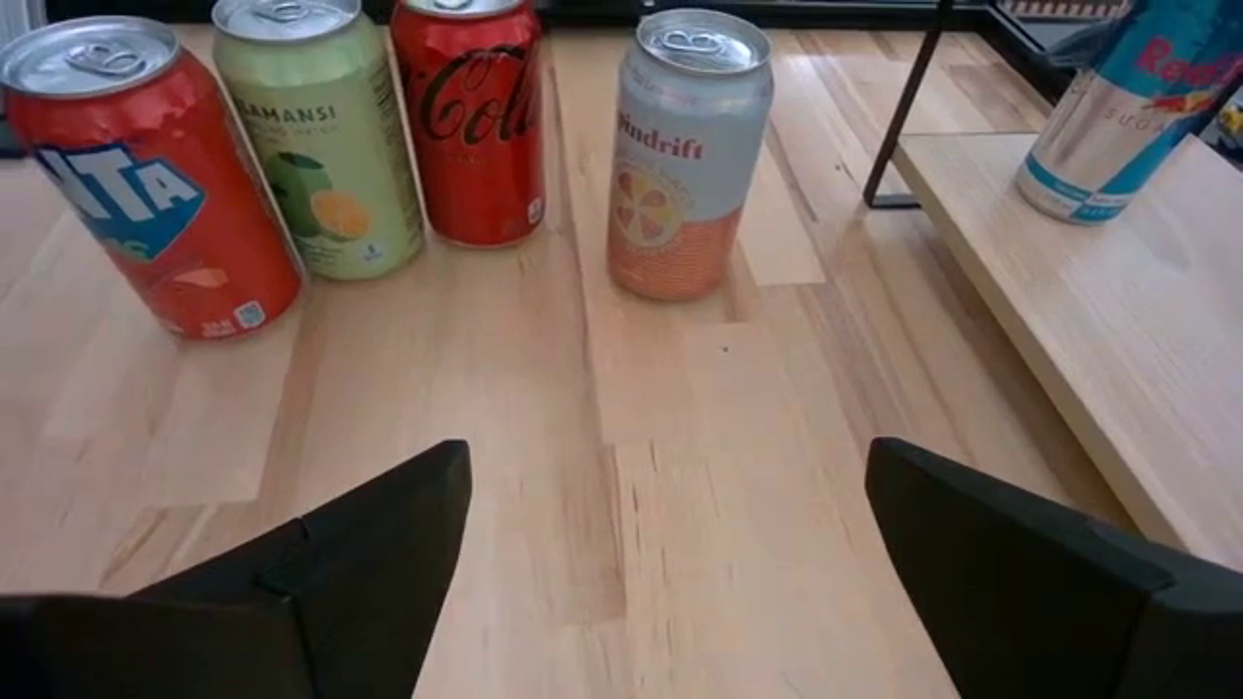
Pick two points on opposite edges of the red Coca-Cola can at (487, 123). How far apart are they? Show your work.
True size ~ 5.9 cm
Edge pixels: (410, 125), (540, 122)
Size in pixels = sqrt((540 - 410)**2 + (125 - 122)**2) = 130 px
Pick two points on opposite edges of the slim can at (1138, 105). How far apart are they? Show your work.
True size ~ 5.0 cm
Edge pixels: (1094, 66), (1180, 141)
Size in pixels = sqrt((1180 - 1094)**2 + (141 - 66)**2) = 114 px
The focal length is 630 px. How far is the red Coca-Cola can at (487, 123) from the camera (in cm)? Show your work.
Distance = focal length * true size / size in pixels = 630 * 5.9 / 130 = 28.6 cm
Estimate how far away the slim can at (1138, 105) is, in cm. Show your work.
Distance = focal length * true size / size in pixels = 630 * 5.0 / 114 = 27.6 cm
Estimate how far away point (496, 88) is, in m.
0.27
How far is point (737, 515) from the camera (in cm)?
25.5
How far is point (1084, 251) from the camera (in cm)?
30.6
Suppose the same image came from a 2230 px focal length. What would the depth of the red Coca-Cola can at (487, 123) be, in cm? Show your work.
Distance = focal length * true size / size in pixels = 2230 * 5.9 / 130 = 101.2 cm
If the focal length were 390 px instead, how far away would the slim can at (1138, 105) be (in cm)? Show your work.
Distance = focal length * true size / size in pixels = 390 * 5.0 / 114 = 17.1 cm
